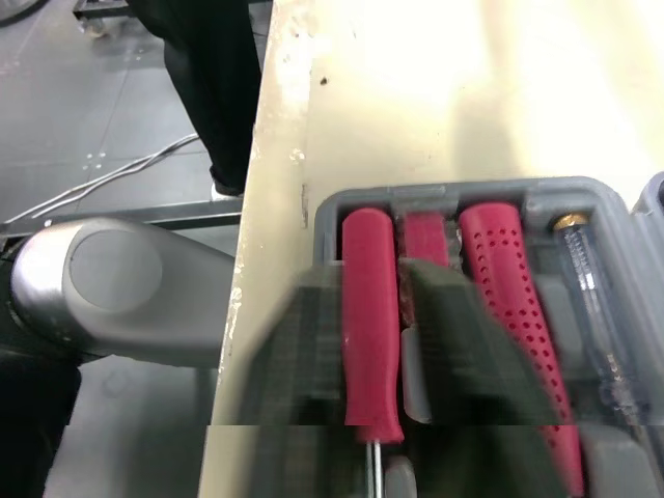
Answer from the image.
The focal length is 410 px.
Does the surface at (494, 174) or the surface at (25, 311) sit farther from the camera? the surface at (25, 311)
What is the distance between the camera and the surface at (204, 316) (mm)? about 285 mm
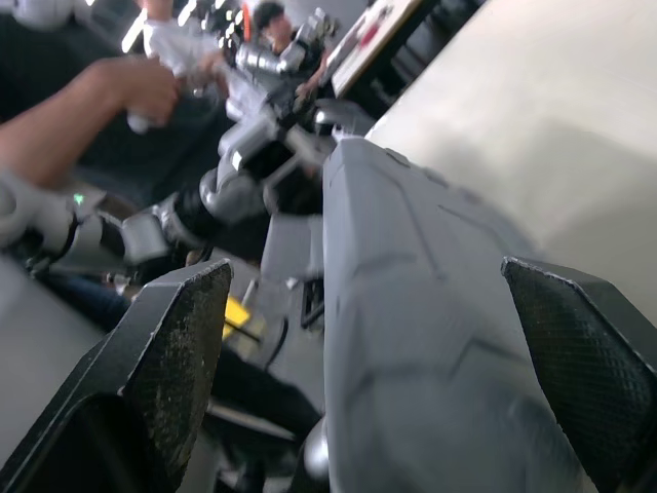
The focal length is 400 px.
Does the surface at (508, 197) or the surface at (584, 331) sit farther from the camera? the surface at (508, 197)
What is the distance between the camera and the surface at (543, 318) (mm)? about 82 mm
